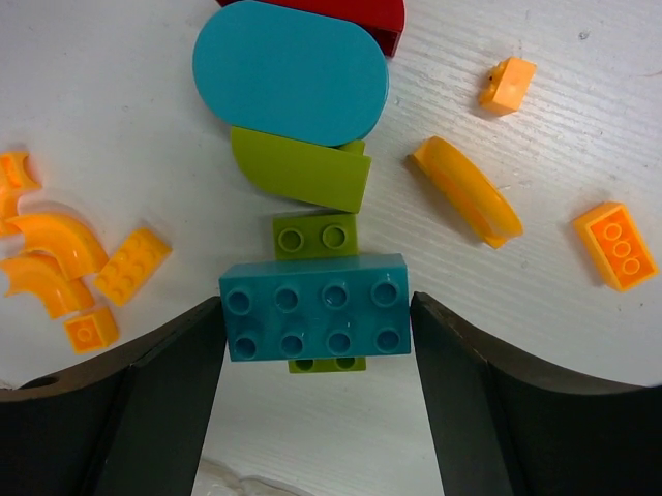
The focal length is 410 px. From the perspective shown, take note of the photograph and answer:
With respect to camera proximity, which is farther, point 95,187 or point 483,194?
point 95,187

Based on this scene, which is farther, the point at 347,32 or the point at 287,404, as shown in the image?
the point at 287,404

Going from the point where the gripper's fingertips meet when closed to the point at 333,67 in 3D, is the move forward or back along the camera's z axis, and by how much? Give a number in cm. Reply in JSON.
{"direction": "back", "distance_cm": 2.3}

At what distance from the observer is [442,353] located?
107 millimetres

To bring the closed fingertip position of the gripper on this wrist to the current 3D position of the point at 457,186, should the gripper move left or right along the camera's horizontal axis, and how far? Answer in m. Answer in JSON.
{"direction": "right", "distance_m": 0.051}

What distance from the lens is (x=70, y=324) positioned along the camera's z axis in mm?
178

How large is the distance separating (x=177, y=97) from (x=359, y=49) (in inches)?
3.13

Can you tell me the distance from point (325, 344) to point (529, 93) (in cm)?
12.1

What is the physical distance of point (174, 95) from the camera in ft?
0.531

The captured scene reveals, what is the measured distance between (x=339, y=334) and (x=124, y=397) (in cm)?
7.3

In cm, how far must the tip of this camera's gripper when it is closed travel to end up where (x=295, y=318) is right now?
1.5

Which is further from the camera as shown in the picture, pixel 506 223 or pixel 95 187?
pixel 95 187

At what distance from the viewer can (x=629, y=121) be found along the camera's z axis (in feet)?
0.505

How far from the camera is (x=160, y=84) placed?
0.161 m

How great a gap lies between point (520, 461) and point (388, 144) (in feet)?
0.404

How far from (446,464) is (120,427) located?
79mm

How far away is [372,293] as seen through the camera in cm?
13.2

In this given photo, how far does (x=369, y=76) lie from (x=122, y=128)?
0.105 meters

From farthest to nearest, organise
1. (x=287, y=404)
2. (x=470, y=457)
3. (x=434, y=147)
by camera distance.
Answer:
1. (x=287, y=404)
2. (x=434, y=147)
3. (x=470, y=457)

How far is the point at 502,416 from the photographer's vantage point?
0.230ft

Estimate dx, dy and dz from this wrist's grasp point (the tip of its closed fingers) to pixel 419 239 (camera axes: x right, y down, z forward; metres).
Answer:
(0.041, -0.024, 0.020)

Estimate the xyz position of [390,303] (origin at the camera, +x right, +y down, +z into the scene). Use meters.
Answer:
(0.019, 0.017, 0.132)

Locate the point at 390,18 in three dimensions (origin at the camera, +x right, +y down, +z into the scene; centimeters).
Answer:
(1.7, -7.1, 12.3)

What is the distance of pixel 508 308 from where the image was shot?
17.3cm

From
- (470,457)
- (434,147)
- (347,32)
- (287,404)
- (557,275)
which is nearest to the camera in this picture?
(470,457)

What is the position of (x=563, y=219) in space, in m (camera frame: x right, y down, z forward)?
(0.093, -0.013, 0.163)

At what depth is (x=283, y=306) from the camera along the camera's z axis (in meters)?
0.135
